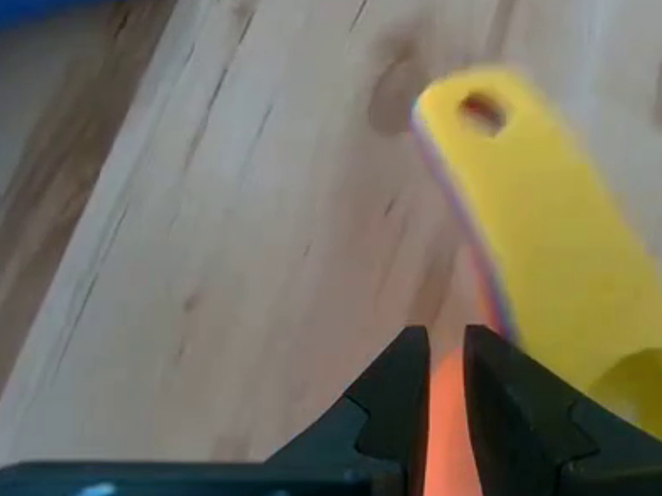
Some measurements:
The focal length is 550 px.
Need depth of pixel column 205, row 385 from the camera.
1. 14.3 cm
2. 26.0 cm
3. 47.4 cm
1
Check whether the distance from the camera to pixel column 603, row 132 is below 13 cm.
1. No
2. Yes
1
In this picture, how far from the camera is pixel column 371, row 97?
1. 16.4 cm
2. 10.3 cm
1
How much is the distance from pixel column 251, row 93 to pixel column 371, row 97?
1. 3.5 cm
2. 6.3 cm
3. 2.0 cm
4. 1.1 cm
1
Pixel column 171, row 168 is how far from pixel column 603, row 132?
1. 27.7 cm
2. 14.7 cm
2
What is the distance between the camera and pixel column 442, row 31?
1. 3.9 cm
2. 8.2 cm
3. 17.4 cm
3
Pixel column 251, row 93 — depth?
1. 15.4 cm
2. 9.1 cm
1
